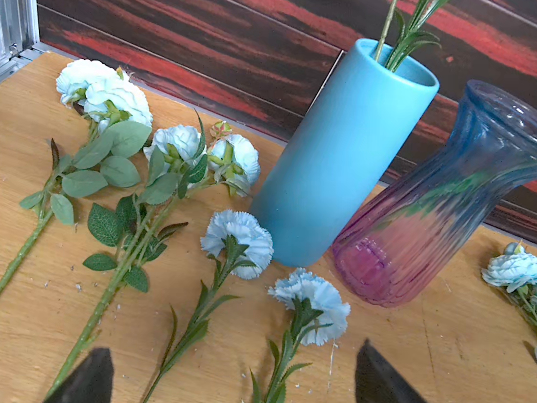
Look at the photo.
**Question:** how far is the hand from the blue flowers at pixel [240, 237] at the finger tips
[mm]
**Answer:** 209 mm.

**Question:** Checking alignment with the purple vase at pixel [440, 227]: does the arm go left or right?
**Answer:** Right.

**Question:** What's the camera depth reading for the purple vase at pixel [440, 227] in mm?
**Answer:** 290 mm.

**Question:** how much further does the gripper need to advance to be level with the upright teal vase at pixel [336, 168]
[mm]
**Answer:** 183 mm.

**Question:** The upright teal vase at pixel [336, 168]: left or right of the hand?
**Answer:** Right.

